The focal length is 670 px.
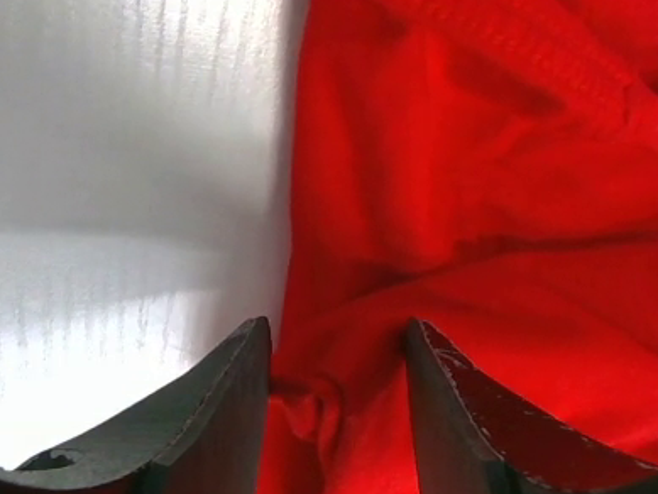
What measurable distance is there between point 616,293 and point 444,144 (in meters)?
0.076

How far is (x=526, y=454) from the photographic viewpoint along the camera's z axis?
0.244ft

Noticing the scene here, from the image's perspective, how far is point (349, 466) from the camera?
0.514ft

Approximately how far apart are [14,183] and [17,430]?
0.061 m

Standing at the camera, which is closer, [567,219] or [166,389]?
[166,389]

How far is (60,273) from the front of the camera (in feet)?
0.451

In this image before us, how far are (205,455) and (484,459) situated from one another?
3.5 cm

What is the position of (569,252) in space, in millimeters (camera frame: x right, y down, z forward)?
(70, 2, 190)

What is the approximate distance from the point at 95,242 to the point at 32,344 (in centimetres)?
2.7

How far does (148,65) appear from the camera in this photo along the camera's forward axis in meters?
0.125

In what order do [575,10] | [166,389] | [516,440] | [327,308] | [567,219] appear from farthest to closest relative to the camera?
[567,219] > [327,308] > [575,10] > [166,389] > [516,440]

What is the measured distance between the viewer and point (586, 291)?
184mm

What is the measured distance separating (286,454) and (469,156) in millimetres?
88

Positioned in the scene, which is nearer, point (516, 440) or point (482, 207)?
point (516, 440)

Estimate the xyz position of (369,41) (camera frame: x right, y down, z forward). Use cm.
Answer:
(0.8, -4.0, 13.1)

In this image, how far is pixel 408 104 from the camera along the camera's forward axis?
0.137 metres

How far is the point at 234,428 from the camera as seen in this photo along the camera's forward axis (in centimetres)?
10.2

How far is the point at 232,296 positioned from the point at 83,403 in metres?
0.043

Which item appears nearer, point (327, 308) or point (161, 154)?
point (161, 154)

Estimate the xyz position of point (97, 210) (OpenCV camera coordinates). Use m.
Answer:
(-0.047, -0.007, 0.135)

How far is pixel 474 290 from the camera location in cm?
16.9

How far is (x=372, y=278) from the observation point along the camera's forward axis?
6.43 inches

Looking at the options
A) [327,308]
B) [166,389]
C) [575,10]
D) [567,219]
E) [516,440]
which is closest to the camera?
[516,440]
